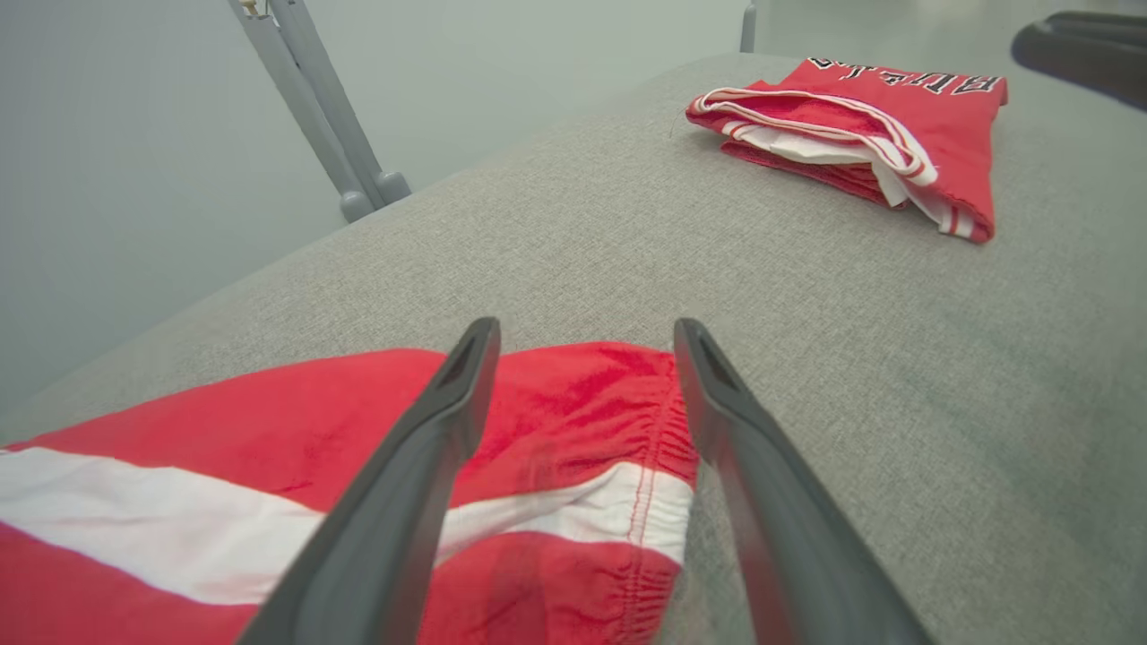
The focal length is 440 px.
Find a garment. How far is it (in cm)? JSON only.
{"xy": [890, 153], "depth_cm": 24.1}
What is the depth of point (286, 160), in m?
0.530
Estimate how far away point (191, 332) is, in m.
0.262
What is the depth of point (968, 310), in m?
0.206
